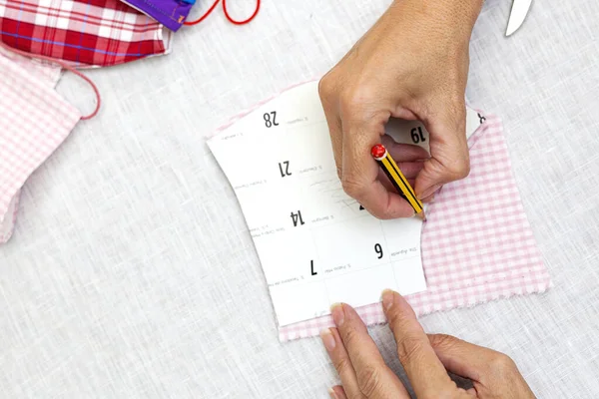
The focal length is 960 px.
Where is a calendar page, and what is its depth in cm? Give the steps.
Pixel: (315, 209)
Opposite edges: (254, 110), (371, 301)
Size in the image = sqrt((371 - 254)^2 + (301 - 110)^2) = 224 px
True size: about 13.0 cm
Distance = focal length * true size / size in the image = 960 * 13.0 / 224 = 55.7 cm
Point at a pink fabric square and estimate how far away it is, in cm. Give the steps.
Pixel: (468, 240)
Opposite edges: (287, 340), (516, 187)
Size in the image = sqrt((516 - 287)^2 + (340 - 187)^2) = 275 px
True size: about 15.8 cm
Distance = focal length * true size / size in the image = 960 * 15.8 / 275 = 55.2 cm
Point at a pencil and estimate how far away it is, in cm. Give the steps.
Pixel: (397, 179)
Opposite edges: (374, 146), (424, 218)
Size in the image = sqrt((424 - 374)^2 + (218 - 146)^2) = 88 px
True size: about 4.7 cm
Distance = focal length * true size / size in the image = 960 * 4.7 / 88 = 51.3 cm
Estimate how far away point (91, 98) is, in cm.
57.3
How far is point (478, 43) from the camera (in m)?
0.566
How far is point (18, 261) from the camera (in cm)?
56.8
